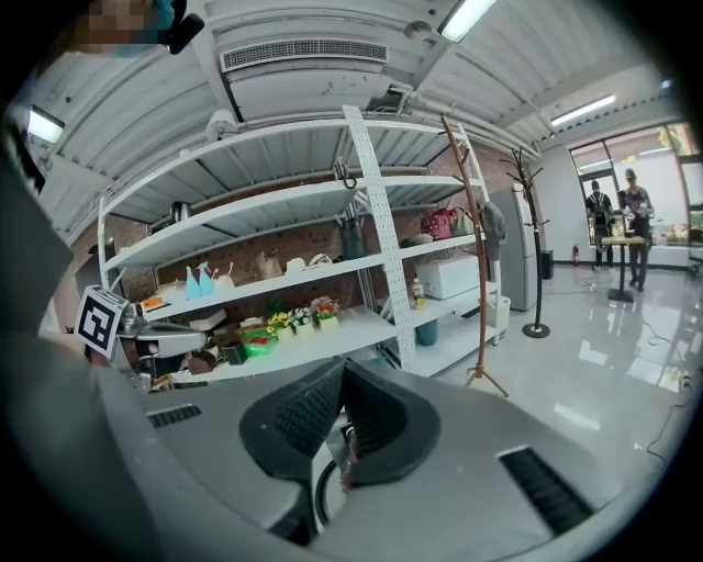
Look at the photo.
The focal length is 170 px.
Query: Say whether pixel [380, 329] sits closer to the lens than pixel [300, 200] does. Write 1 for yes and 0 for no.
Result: 0
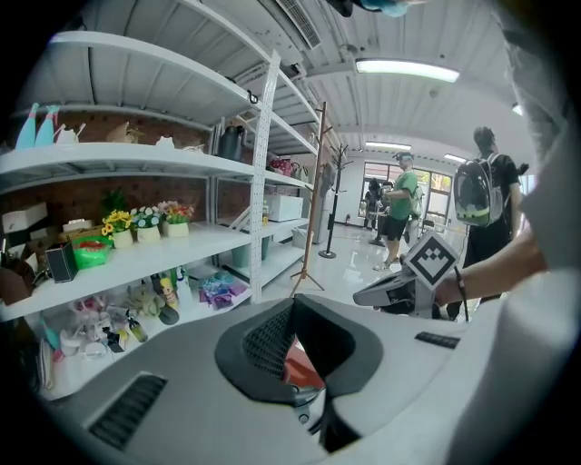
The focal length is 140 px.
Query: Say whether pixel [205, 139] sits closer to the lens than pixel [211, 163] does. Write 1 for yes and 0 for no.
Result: 0
